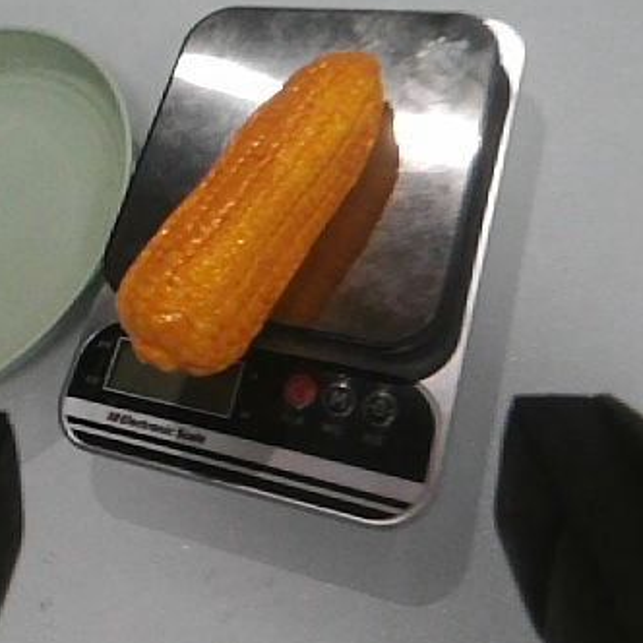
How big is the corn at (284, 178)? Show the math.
True size ≈ 13.4 cm
Edges: (148, 361), (375, 59)
Size in pixels = √((375 − 148)² + (361 − 59)²) = 378 px
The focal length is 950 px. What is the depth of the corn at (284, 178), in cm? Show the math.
Depth = focal length × true size ÷ size in pixels = 950 × 13.4 ÷ 378 = 33.7 cm
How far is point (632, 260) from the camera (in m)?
0.342
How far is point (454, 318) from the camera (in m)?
0.325
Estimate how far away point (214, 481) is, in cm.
33.5
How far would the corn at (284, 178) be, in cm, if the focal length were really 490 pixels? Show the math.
Depth = focal length × true size ÷ size in pixels = 490 × 13.4 ÷ 378 = 17.4 cm
